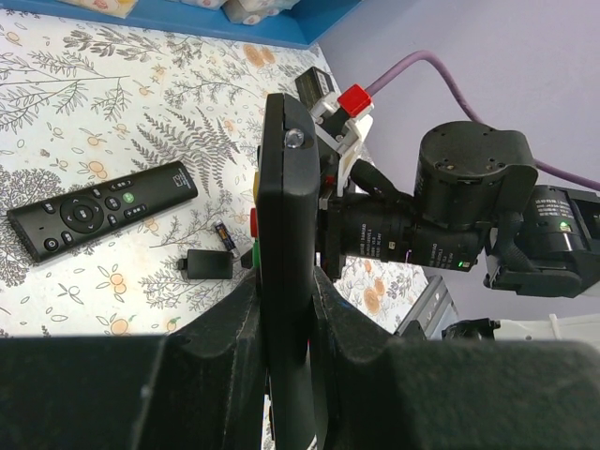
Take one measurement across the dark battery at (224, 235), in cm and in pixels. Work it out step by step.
True size ~ 4.4 cm
Edges: (216, 220), (237, 258)
Size in pixels = sqrt((237 - 216)**2 + (258 - 220)**2) = 43 px
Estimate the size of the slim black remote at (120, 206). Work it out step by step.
True size ~ 14.9 cm
Edges: (19, 237), (194, 185)
Size in pixels = sqrt((194 - 19)**2 + (237 - 185)**2) = 183 px
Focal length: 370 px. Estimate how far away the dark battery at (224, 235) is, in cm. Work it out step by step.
Distance = focal length * true size / size in pixels = 370 * 4.4 / 43 = 37.9 cm
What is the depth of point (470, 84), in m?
0.65
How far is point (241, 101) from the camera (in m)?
0.48
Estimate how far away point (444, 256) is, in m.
0.29
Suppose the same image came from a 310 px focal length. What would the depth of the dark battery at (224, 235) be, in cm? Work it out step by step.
Distance = focal length * true size / size in pixels = 310 * 4.4 / 43 = 31.7 cm
